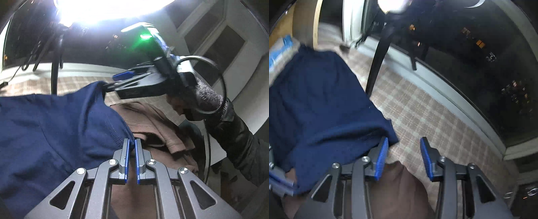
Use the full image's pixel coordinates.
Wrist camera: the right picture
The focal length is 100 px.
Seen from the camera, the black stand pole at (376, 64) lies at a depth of 17.1 cm.
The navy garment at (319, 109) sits 19.1 cm from the camera.
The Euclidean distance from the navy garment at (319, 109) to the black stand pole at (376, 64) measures 17.7 cm.
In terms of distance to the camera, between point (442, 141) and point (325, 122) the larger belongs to point (442, 141).
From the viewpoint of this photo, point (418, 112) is 26.5 cm away.
